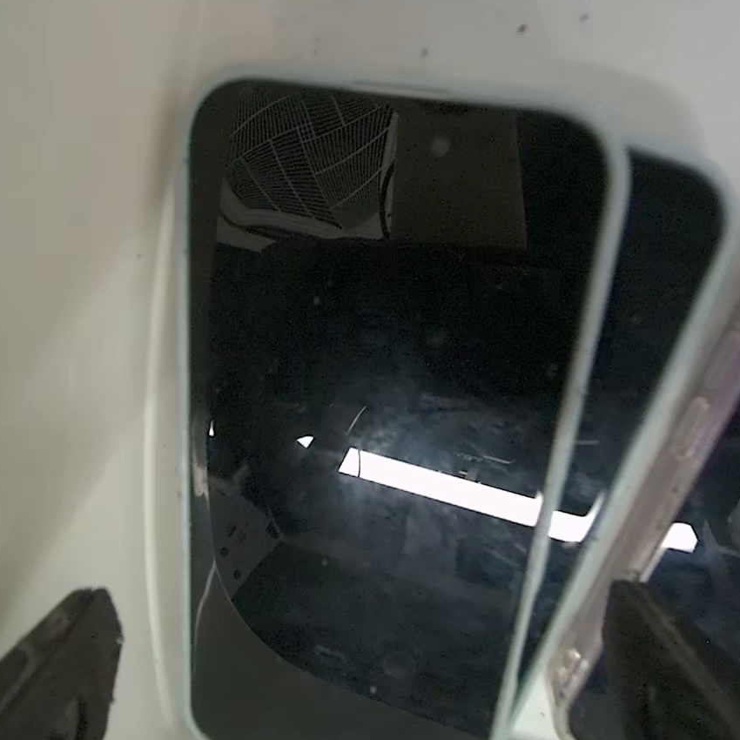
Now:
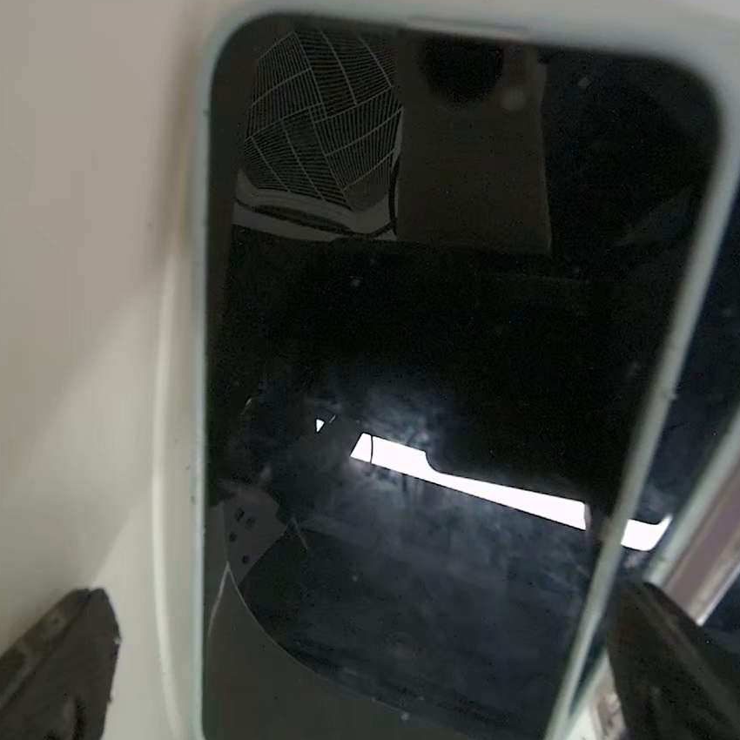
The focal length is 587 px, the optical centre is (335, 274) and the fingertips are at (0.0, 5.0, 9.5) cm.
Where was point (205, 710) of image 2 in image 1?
[193, 695]
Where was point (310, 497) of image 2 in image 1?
[283, 489]
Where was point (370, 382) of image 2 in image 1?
[332, 384]
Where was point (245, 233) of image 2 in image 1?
[230, 252]
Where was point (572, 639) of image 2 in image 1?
[514, 611]
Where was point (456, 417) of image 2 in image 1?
[406, 415]
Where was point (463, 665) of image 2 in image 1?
[421, 639]
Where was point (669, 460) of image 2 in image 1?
[594, 451]
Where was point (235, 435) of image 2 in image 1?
[215, 437]
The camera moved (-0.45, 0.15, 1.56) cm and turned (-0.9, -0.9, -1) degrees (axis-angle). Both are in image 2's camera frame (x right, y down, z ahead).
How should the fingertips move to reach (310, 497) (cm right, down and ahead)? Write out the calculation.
In image 1: (283, 489)
Lens distortion: small, but non-square pixels can throw off triangulation
Depth by eye ≈ 10.4 cm
Right of the camera ≈ -0.5 cm
Down from the camera ≈ 3.7 cm
From the fingertips = (right, down, depth) - fingertips = (-0.5, 3.7, 10.4) - (0.0, 5.0, 9.5) = (-0.5, -1.3, 0.9) cm
Would the fingertips close on that exact spot? maybe
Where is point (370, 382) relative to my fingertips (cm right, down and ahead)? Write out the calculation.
In image 1: (332, 384)
Lens distortion: small
With the camera's turn undone = (332, 384) rotated by (0.9, 0.9, 1) degrees = (339, 374)
Parallax in x = 339 - 370 = -31 px
Pixels from centre = 339 - 335 = 4 px
Depth = (focal length · move right - pixels from centre · move ahead) / parallax = (587 · (-0.45) - 4 · 1.56) / (-31) = (-264.15 - 6.24) / (-31) = -270.39 / (-31) = 8.7 cm
Right of the camera = (x - centre x) · depth / focal length = (370 - 335) · 8.7 / 587 = 0.5 cm
Down from the camera = (y - centre y) · depth / focal length = (382 - 274) · 8.7 / 587 = 1.6 cm
From the fingertips = (right, down, depth) - fingertips = (0.5, 1.6, 8.7) - (0.0, 5.0, 9.5) = (0.5, -3.4, -0.8) cm
Would the fingertips close on that exact spot? no
